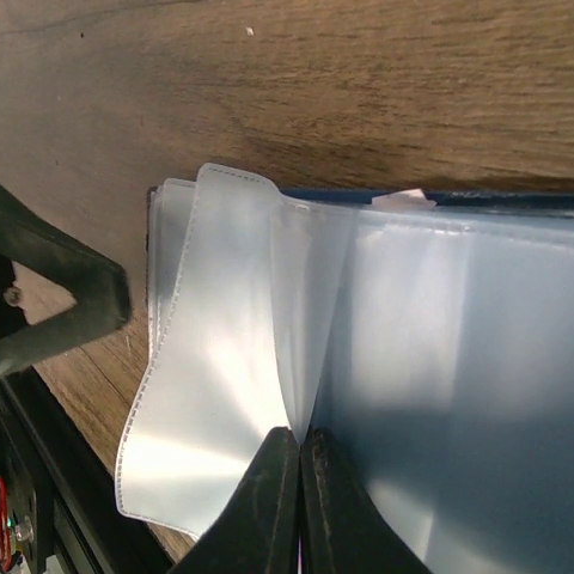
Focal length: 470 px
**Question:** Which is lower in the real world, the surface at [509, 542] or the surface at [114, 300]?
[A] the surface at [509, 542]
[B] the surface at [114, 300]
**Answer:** [A]

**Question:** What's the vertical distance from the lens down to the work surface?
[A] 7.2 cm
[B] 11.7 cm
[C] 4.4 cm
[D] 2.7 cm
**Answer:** [A]

